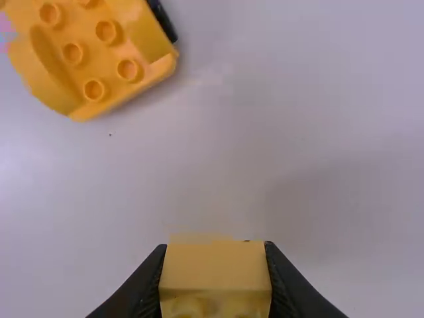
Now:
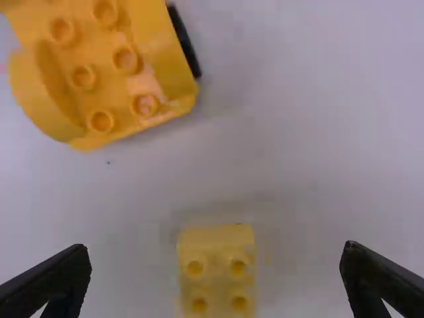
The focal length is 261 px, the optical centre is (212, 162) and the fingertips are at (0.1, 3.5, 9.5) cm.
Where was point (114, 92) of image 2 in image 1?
[102, 62]
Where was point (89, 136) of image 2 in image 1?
[85, 106]
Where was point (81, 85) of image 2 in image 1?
[72, 60]
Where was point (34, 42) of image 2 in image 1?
[29, 28]
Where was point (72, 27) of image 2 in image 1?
[58, 10]
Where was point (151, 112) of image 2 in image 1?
[137, 77]
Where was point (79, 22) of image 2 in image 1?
[64, 5]
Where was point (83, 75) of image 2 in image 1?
[73, 50]
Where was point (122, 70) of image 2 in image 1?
[105, 41]
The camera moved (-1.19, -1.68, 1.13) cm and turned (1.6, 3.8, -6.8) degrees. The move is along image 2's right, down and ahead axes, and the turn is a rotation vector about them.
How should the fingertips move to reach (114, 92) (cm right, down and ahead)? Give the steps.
Same point in image 1: (102, 62)
Lens distortion: small
Corrected for the turn = (102, 62) rotated by (-1.6, -3.8, 6.8) degrees = (95, 54)
Parallax in y = 54 - 92 = -38 px
Pixels from centre = 54 - 162 = -108 px
Depth = (focal length × move down - pixels from centre × move ahead) / parallax = (261 × (-1.68) - (-108) × 1.13) / (-38) = (-438.48 - (-122.04)) / (-38) = -316.44 / (-38) = 8.3 cm
Right of the camera = (x - centre x) × depth / focal length = (114 - 212) × 8.3 / 261 = -3.1 cm
Down from the camera = (y - centre y) × depth / focal length = (92 - 162) × 8.3 / 261 = -2.2 cm
From the fingertips = (right, down, depth) - fingertips = (-3.1, -2.2, 8.3) - (0.1, 3.5, 9.5) = (-3.2, -5.7, -1.2) cm
Between the fingers? no
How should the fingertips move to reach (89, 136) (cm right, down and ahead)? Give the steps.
Same point in image 1: (85, 106)
Lens distortion: small
Corrected for the turn = (85, 106) rotated by (-1.6, -3.8, 6.8) degrees = (71, 96)
Parallax in y = 96 - 136 = -40 px
Pixels from centre = 96 - 162 = -66 px
Depth = (focal length × move down - pixels from centre × move ahead) / parallax = (261 × (-1.68) - (-66) × 1.13) / (-40) = (-438.48 - (-74.58)) / (-40) = -363.9 / (-40) = 9.1 cm
Right of the camera = (x - centre x) × depth / focal length = (89 - 212) × 9.1 / 261 = -4.3 cm
Down from the camera = (y - centre y) × depth / focal length = (136 - 162) × 9.1 / 261 = -0.9 cm
From the fingertips = (right, down, depth) - fingertips = (-4.3, -0.9, 9.1) - (0.1, 3.5, 9.5) = (-4.4, -4.4, -0.4) cm
Between the fingers? no
